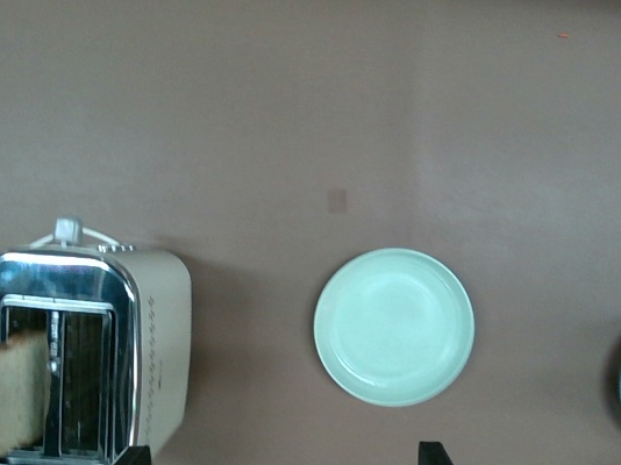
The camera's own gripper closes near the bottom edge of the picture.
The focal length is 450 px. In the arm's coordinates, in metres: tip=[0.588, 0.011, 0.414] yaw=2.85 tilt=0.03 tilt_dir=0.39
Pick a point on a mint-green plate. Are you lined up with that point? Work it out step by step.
Mint-green plate: pixel (394, 313)
Going straight down, the gripper lands at: (317, 296)
Gap right in the picture ≈ 0.099 m
Gap up in the picture ≈ -0.023 m
Picture right, in the arm's axes = (cos(yaw), sin(yaw)) = (cos(2.85), sin(2.85)) = (-0.958, 0.287)
Picture up, in the arm's axes = (-sin(yaw), cos(yaw)) = (-0.287, -0.958)
Move = gap right * picture right + gap up * picture up = 0.099 * (-0.958, 0.287) + (-0.023) * (-0.287, -0.958) = (-0.088, 0.050) m
New position = tip + move = (0.588, 0.011) + (-0.088, 0.050) = (0.500, 0.061) m
Distance to move = sqrt((-0.088)^2 + 0.050^2) = 0.101 m
Lined up (within 0.02 m)? 0.101 >= 0.02, so no
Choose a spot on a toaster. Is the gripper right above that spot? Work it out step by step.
Toaster: pixel (109, 301)
Going straight down, the gripper lands at: (317, 296)
Gap right in the picture ≈ -0.182 m
Gap up in the picture ≈ 0.023 m
Picture right, in the arm's axes = (cos(yaw), sin(yaw)) = (cos(2.85), sin(2.85)) = (-0.958, 0.287)
Picture up, in the arm's axes = (-sin(yaw), cos(yaw)) = (-0.287, -0.958)
Move = gap right * picture right + gap up * picture up = -0.182 * (-0.958, 0.287) + 0.023 * (-0.287, -0.958) = (0.168, -0.074) m
New position = tip + move = (0.588, 0.011) + (0.168, -0.074) = (0.756, -0.063) m
Distance to move = sqrt(0.168^2 + (-0.074)^2) = 0.184 m
Lined up (within 0.02 m)? 0.184 >= 0.02, so no
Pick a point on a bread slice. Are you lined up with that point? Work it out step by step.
Bread slice: pixel (6, 390)
Going straight down, the gripper lands at: (317, 296)
Gap right in the picture ≈ -0.269 m
Gap up in the picture ≈ -0.053 m
Picture right, in the arm's axes = (cos(yaw), sin(yaw)) = (cos(2.85), sin(2.85)) = (-0.958, 0.287)
Picture up, in the arm's axes = (-sin(yaw), cos(yaw)) = (-0.287, -0.958)
Move = gap right * picture right + gap up * picture up = -0.269 * (-0.958, 0.287) + (-0.053) * (-0.287, -0.958) = (0.273, -0.026) m
New position = tip + move = (0.588, 0.011) + (0.273, -0.026) = (0.861, -0.015) m
Distance to move = sqrt(0.273^2 + (-0.026)^2) = 0.274 m
Lined up (within 0.02 m)? 0.274 >= 0.02, so no
